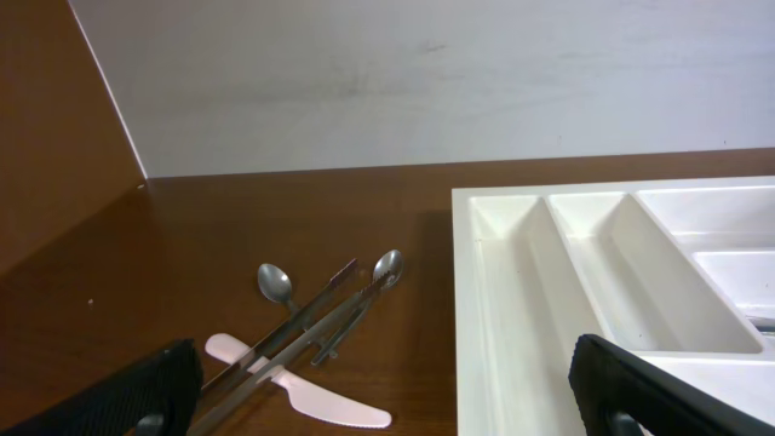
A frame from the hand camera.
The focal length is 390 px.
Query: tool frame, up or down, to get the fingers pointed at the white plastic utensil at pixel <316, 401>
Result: Down
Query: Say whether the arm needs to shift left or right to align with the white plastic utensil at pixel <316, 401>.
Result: Left
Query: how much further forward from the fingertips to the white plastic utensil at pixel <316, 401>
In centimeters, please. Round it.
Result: Approx. 12 centimeters
